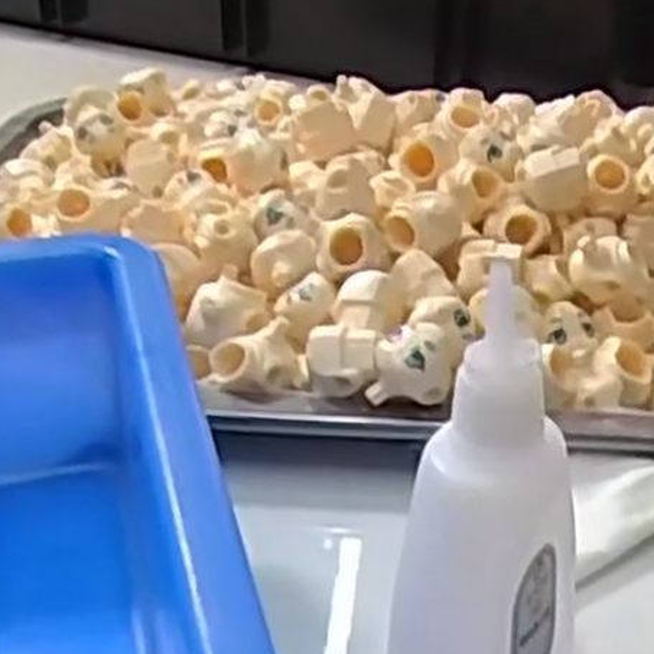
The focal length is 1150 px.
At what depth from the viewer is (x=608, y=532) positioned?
27.9cm

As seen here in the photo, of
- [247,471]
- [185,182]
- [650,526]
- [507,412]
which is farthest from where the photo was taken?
[185,182]

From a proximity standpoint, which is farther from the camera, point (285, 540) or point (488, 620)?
point (285, 540)

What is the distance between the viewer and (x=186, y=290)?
346mm

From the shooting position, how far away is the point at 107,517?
29.2 centimetres

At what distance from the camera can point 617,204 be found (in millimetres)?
361

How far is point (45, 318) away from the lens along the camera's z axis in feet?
0.944

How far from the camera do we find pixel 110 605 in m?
0.264

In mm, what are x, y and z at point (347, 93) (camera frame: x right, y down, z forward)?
(9, -98, 481)

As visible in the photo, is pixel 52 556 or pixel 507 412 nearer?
pixel 507 412

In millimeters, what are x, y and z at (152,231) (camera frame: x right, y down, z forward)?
(-55, -31, 372)

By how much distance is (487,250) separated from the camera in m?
0.338

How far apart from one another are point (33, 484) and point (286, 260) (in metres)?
0.093

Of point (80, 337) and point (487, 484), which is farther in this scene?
point (80, 337)

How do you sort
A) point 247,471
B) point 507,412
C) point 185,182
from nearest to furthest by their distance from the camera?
point 507,412, point 247,471, point 185,182

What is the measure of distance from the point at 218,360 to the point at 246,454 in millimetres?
26

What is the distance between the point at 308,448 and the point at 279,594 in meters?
0.047

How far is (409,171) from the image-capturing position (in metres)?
0.373

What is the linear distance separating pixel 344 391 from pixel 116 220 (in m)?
0.110

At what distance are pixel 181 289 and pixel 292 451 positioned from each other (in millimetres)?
65

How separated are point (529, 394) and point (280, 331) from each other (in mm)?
127

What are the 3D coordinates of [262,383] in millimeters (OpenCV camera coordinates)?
(-17, 15, 311)

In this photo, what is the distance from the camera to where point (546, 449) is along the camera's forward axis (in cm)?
20.4
